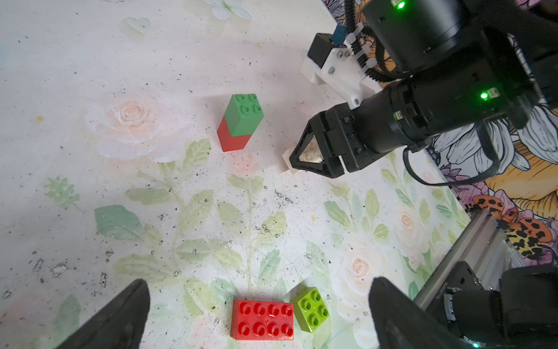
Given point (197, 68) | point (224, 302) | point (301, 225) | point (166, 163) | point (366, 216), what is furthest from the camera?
point (366, 216)

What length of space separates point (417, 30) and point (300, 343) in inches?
11.77

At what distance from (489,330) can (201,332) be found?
1.220ft

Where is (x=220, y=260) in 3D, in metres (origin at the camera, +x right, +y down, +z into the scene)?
(-0.067, 0.091, 0.259)

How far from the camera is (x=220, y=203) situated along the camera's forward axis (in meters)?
0.284

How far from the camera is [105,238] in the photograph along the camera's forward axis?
21.5 centimetres

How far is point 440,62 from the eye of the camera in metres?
0.183

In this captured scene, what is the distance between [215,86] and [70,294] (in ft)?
0.954

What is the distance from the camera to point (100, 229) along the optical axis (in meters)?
0.216

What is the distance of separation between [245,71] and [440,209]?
1.535ft

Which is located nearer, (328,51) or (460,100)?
(460,100)

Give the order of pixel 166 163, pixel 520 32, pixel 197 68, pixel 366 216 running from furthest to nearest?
1. pixel 366 216
2. pixel 197 68
3. pixel 166 163
4. pixel 520 32

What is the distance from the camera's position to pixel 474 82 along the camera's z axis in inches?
6.71

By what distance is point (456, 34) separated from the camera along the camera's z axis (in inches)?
6.16

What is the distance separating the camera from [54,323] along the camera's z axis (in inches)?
7.07

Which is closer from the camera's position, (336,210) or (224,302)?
(224,302)

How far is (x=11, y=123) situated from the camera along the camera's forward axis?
0.211m

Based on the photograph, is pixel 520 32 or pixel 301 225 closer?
pixel 520 32

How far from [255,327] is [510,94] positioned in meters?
0.275

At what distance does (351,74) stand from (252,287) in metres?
0.252

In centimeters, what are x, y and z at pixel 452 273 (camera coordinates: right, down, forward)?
(29.3, 15.7, 42.0)

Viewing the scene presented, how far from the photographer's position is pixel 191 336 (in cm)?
22.1

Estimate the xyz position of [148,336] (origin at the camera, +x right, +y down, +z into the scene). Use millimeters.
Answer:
(-119, 138, 205)
